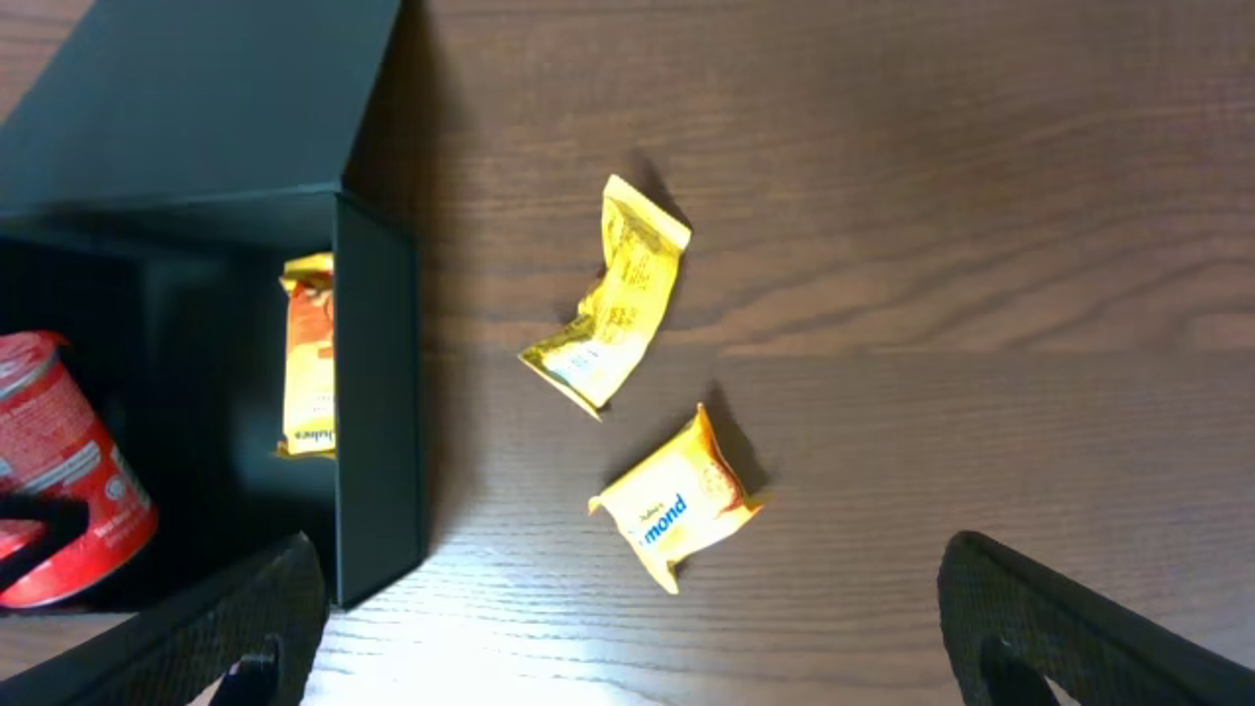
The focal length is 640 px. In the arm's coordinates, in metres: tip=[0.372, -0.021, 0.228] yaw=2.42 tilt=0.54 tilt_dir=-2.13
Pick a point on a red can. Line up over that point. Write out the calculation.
Red can: at (63, 461)
Spot straight below the gripper: (666, 471)
Gap right in the picture ≈ -0.264 m
Gap up in the picture ≈ 0.003 m
Picture right, in the arm's axes = (cos(yaw), sin(yaw)) = (cos(2.42), sin(2.42)) = (-0.751, 0.661)
Picture up, in the arm's axes = (-sin(yaw), cos(yaw)) = (-0.661, -0.751)
Move = gap right * picture right + gap up * picture up = -0.264 * (-0.751, 0.661) + 0.003 * (-0.661, -0.751) = (0.196, -0.177) m
New position = tip + move = (0.372, -0.021) + (0.196, -0.177) = (0.568, -0.198) m
Length of the move = sqrt(0.196^2 + (-0.177)^2) = 0.264 m
Lined up already (within 0.02 m)? 0.264 >= 0.02, so no
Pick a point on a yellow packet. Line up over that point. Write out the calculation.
Yellow packet: at (585, 359)
Spot straight below the gripper: (666, 471)
Gap right in the picture ≈ -0.038 m
Gap up in the picture ≈ 0.053 m
Picture right, in the arm's axes = (cos(yaw), sin(yaw)) = (cos(2.42), sin(2.42)) = (-0.751, 0.661)
Picture up, in the arm's axes = (-sin(yaw), cos(yaw)) = (-0.661, -0.751)
Move = gap right * picture right + gap up * picture up = -0.038 * (-0.751, 0.661) + 0.053 * (-0.661, -0.751) = (-0.006, -0.065) m
New position = tip + move = (0.372, -0.021) + (-0.006, -0.065) = (0.366, -0.086) m
Length of the move = sqrt((-0.006)^2 + (-0.065)^2) = 0.065 m
Lined up already (within 0.02 m)? 0.065 >= 0.02, so no
